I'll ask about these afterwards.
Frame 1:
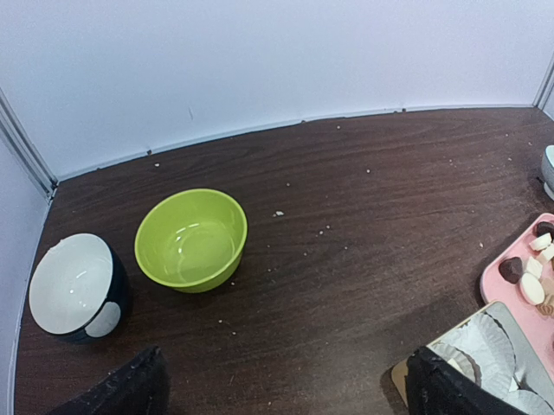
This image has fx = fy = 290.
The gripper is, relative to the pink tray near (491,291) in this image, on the left.
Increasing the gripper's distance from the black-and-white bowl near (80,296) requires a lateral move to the right.
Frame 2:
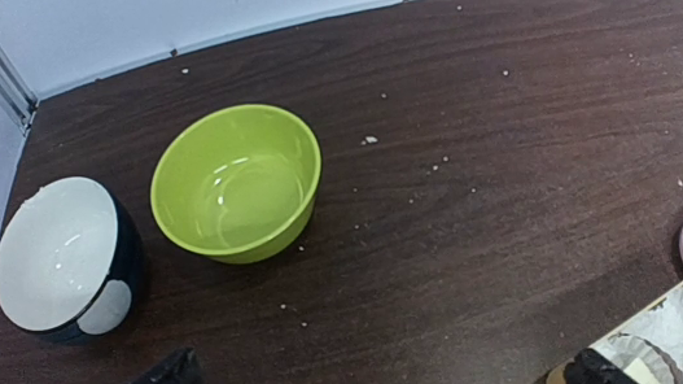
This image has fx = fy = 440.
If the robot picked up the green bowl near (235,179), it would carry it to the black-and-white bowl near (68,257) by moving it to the left in the frame.
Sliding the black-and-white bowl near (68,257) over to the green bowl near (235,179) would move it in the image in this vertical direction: up.
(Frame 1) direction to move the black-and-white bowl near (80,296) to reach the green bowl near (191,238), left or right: right
